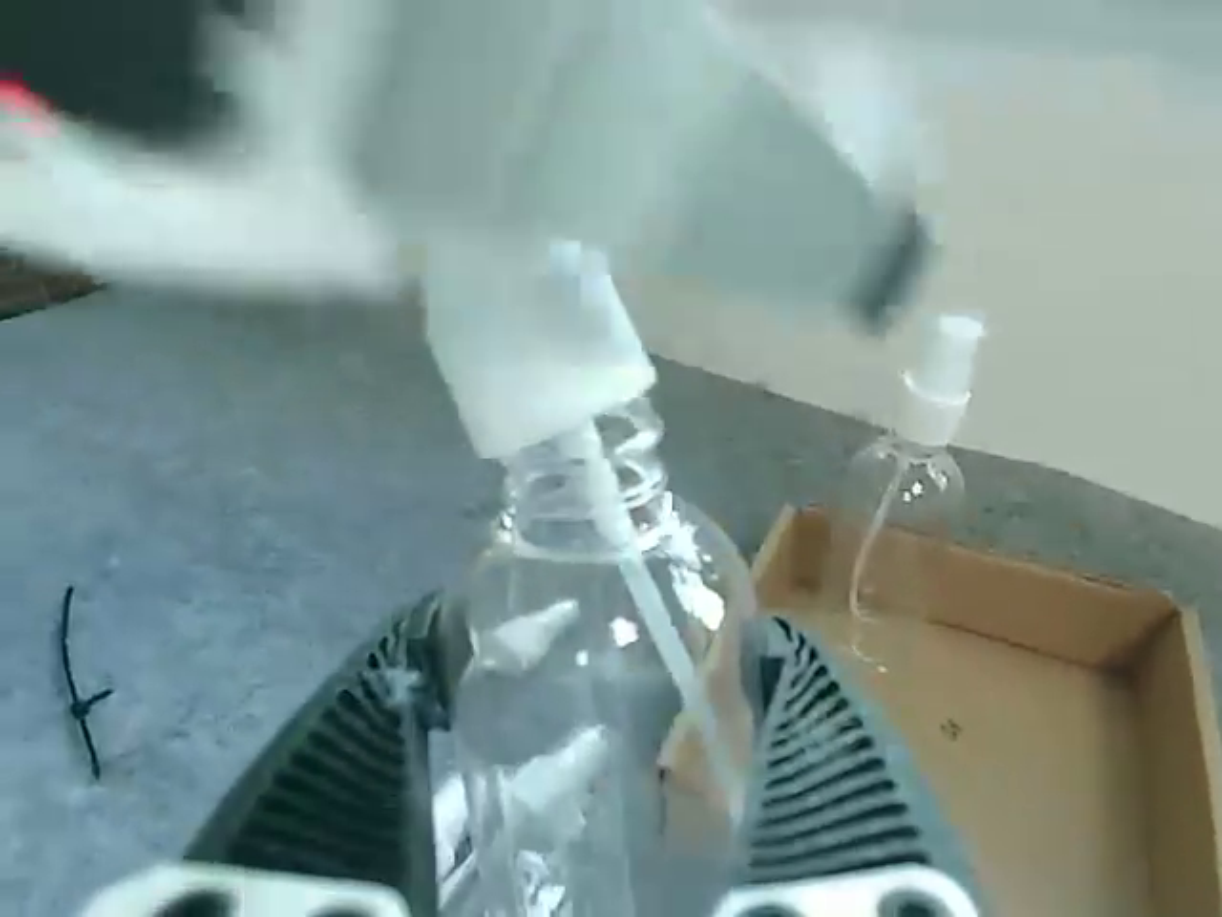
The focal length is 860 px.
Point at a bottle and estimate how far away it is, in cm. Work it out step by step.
Position in the image: (902, 491)
Endpoints: (846, 472), (960, 503)
Size in the image = √((960 - 846)² + (503 - 472)²) = 118 px
True size ≈ 4.0 cm
Distance from the camera = focal length · true size / size in the image = 860 · 4.0 / 118 = 29.2 cm
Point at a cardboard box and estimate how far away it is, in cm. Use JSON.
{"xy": [1054, 711], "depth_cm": 32.5}
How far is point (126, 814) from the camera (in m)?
0.28
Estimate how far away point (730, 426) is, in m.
0.49
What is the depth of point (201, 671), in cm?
33.2
